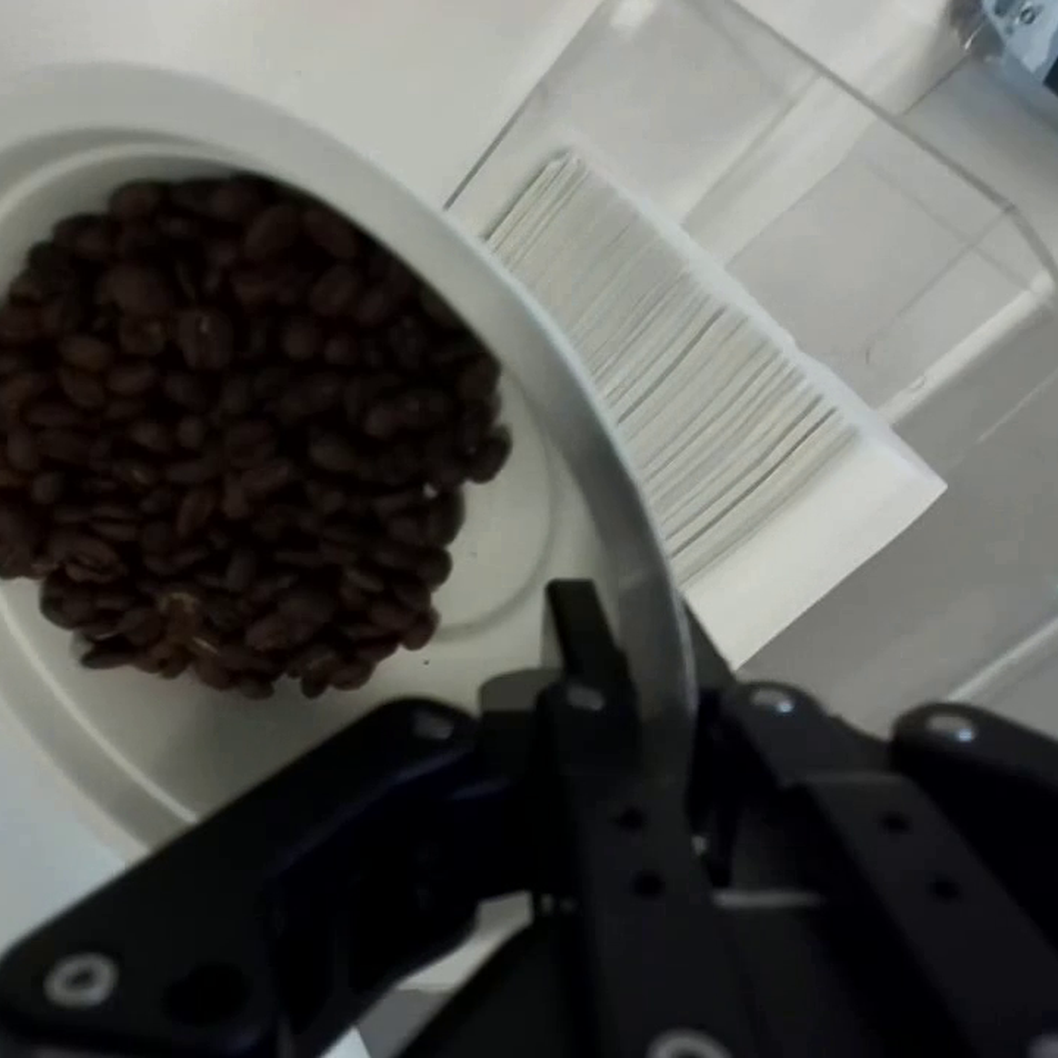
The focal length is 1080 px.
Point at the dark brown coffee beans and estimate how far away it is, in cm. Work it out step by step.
Location: (202, 441)
Edge pixels: (11, 281), (436, 613)
Span in the image = sqrt((436 - 11)^2 + (613 - 281)^2) = 539 px
Physical span: about 9.0 cm
Distance = focal length * physical span / span in the image = 1080 * 9.0 / 539 = 18.0 cm
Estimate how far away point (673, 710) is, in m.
0.131
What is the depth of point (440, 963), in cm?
12.0
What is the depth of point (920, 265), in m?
0.430
